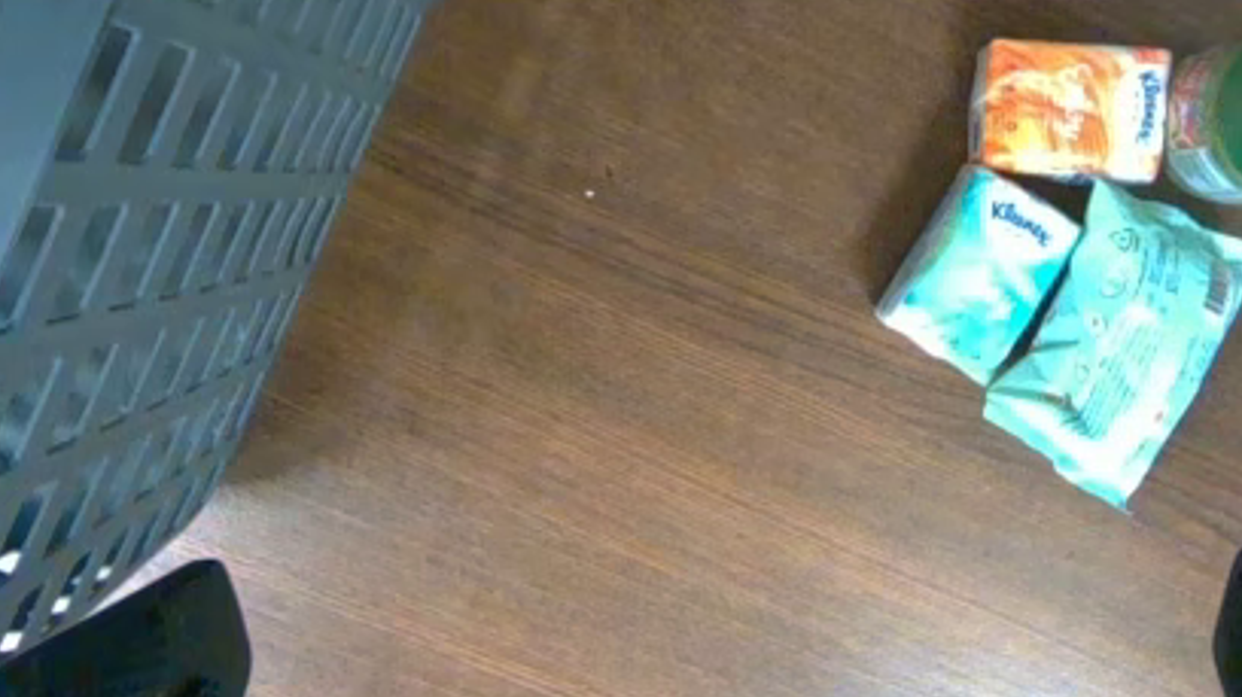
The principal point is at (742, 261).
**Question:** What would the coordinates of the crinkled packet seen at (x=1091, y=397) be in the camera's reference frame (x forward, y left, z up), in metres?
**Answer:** (0.384, -0.136, -0.053)

